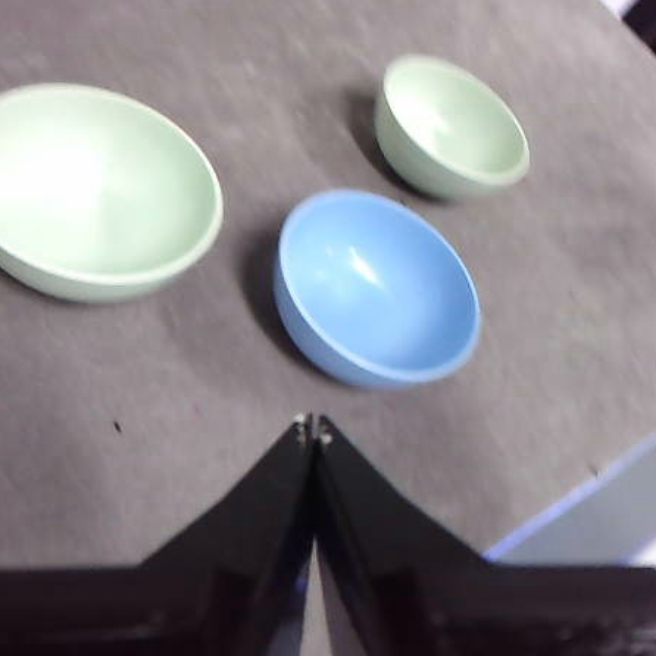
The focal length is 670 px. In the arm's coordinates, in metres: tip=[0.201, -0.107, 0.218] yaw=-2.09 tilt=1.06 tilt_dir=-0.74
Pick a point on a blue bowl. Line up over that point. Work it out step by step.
Blue bowl: pixel (375, 291)
Spot straight below the gripper: (126, 651)
Gap right in the picture ≈ 0.129 m
Gap up in the picture ≈ 0.230 m
Picture right, in the arm's axes = (cos(yaw), sin(yaw)) = (cos(-2.09), sin(-2.09)) = (-0.496, -0.868)
Picture up, in the arm's axes = (-sin(yaw), cos(yaw)) = (0.868, -0.496)
Move = gap right × picture right + gap up × picture up = 0.129 × (-0.496, -0.868) + 0.230 × (0.868, -0.496) = (0.136, -0.226) m
New position = tip + move = (0.201, -0.107) + (0.136, -0.226) = (0.337, -0.333) m
Length of the move = √(0.136² + (-0.226)²) = 0.264 m
Lined up before the move (within 0.02 m)? 0.264 ≥ 0.02, so no
